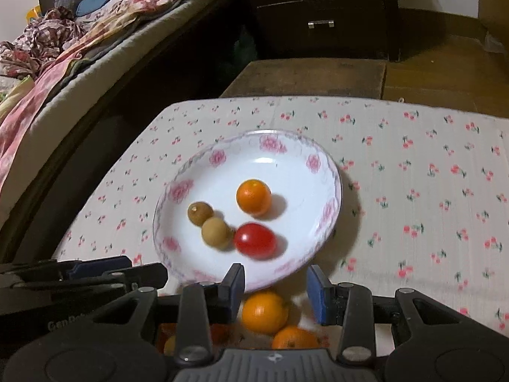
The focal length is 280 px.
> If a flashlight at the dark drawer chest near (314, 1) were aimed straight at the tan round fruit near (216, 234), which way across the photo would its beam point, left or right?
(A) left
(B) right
(A) left
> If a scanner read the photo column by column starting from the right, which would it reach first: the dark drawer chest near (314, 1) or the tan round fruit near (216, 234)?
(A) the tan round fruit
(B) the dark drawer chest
(B) the dark drawer chest
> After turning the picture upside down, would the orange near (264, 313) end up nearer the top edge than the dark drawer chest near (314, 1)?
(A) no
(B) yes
(B) yes
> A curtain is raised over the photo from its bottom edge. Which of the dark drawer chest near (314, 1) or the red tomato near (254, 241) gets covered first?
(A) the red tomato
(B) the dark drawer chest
(A) the red tomato
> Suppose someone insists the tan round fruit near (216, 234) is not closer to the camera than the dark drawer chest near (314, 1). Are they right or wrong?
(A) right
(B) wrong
(B) wrong
